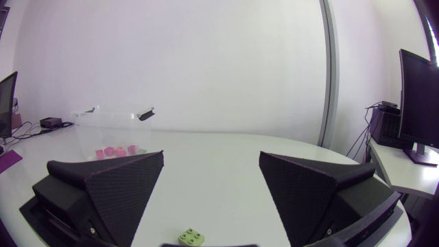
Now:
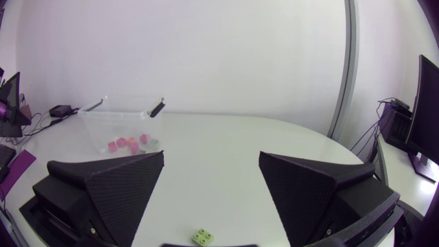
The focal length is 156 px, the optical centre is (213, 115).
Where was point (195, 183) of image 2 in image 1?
[183, 188]
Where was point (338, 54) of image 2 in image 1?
[320, 68]
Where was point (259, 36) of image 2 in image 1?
[244, 55]
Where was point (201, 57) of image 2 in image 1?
[189, 75]
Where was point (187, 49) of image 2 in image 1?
[177, 68]
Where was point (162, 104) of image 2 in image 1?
[151, 112]
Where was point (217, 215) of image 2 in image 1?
[206, 218]
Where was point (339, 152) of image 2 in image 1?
[330, 157]
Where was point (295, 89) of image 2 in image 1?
[281, 105]
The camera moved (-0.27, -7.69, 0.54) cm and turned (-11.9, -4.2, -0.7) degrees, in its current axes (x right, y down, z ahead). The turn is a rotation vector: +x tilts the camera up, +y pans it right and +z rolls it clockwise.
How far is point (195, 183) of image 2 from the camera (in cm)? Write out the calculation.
Same point in image 1: (183, 188)
Lens distortion: too large to triangulate
Estimated depth ≈ 39.0 cm
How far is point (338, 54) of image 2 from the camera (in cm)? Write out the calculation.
Same point in image 1: (320, 68)
Lens distortion: too large to triangulate
Estimated depth ≈ 63.0 cm
